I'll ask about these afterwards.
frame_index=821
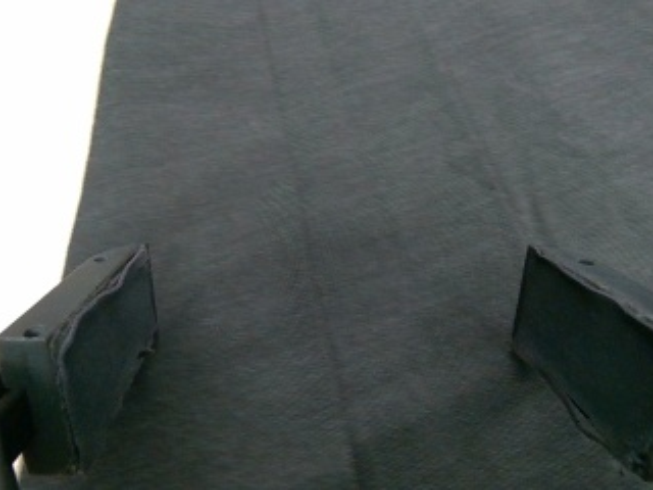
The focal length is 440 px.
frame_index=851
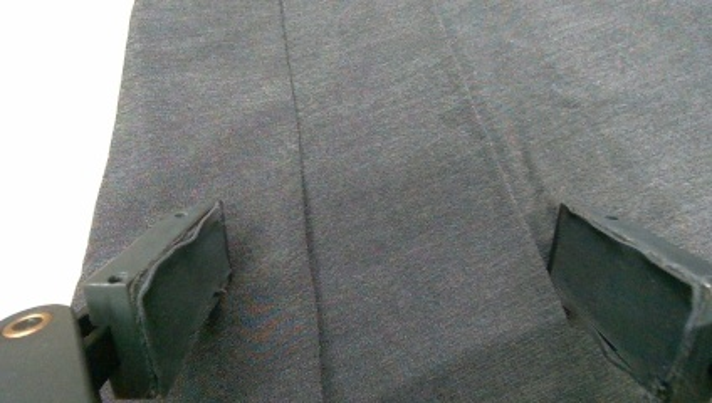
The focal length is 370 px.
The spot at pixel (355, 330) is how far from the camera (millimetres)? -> 94 mm
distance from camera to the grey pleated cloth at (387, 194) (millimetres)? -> 108 mm
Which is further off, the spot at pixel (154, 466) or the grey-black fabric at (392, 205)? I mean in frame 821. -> the grey-black fabric at (392, 205)
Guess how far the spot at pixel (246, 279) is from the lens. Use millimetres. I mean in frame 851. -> 98 mm
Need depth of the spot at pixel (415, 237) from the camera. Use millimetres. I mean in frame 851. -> 103 mm
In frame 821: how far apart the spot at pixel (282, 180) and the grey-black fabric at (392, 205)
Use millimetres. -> 33 mm
